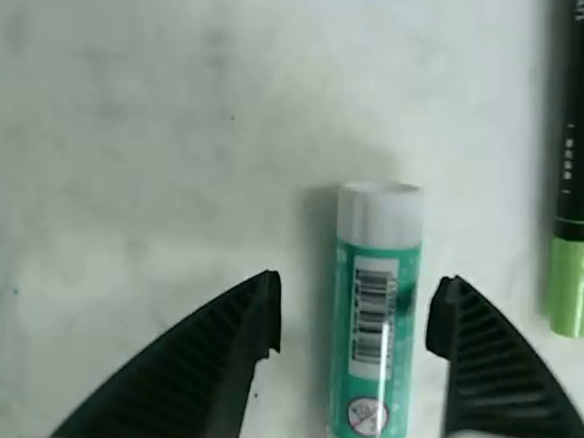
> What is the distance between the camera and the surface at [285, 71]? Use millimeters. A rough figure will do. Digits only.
132
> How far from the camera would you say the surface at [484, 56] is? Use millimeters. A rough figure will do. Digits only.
131
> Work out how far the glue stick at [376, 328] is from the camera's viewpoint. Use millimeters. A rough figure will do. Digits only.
129
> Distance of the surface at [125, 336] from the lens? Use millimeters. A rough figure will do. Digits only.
145
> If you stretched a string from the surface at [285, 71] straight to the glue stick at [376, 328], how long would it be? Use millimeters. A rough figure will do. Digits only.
65
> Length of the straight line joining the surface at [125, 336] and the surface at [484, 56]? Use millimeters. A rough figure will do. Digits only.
115
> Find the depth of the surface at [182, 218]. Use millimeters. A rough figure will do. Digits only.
140
